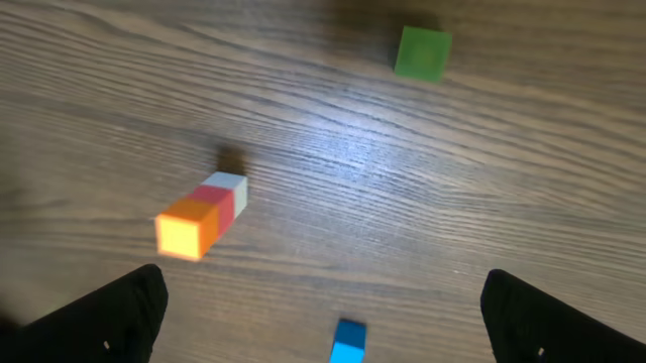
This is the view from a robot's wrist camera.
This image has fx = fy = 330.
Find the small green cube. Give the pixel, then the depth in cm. (422, 52), 18.9 cm
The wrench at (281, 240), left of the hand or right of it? I can't tell, because I don't see any wrench.
